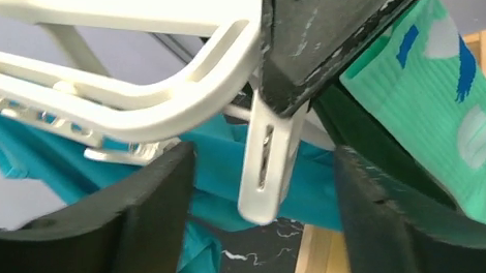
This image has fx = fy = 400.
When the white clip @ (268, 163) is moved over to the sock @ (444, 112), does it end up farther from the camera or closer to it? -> Farther.
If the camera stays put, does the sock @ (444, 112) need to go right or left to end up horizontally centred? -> Left.
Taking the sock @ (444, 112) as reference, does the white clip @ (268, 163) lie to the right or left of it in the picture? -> Left.
